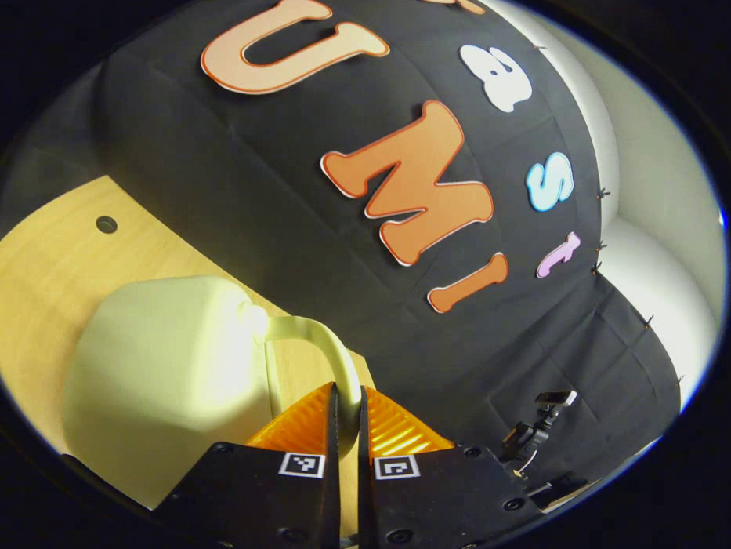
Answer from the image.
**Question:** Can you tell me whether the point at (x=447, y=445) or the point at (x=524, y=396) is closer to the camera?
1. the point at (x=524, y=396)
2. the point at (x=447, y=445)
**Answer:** 2.

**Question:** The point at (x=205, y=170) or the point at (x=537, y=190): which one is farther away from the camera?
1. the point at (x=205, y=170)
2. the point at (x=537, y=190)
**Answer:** 2.

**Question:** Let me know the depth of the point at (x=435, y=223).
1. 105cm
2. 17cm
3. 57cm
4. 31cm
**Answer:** 3.

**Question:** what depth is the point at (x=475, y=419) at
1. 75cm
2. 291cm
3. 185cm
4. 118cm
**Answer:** 1.

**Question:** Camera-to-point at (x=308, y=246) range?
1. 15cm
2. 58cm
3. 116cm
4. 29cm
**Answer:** 2.

